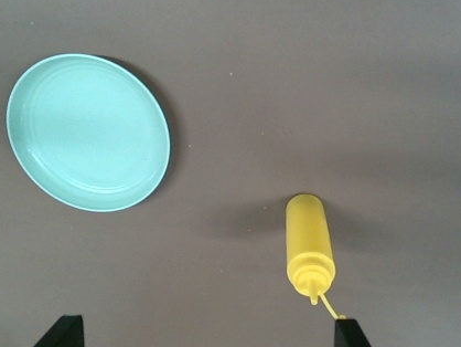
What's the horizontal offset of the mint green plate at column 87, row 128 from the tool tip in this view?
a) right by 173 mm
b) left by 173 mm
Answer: b)
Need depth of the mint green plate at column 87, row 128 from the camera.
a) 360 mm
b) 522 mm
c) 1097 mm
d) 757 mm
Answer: b)
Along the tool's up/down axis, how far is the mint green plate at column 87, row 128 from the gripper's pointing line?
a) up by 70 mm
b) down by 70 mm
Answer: a)
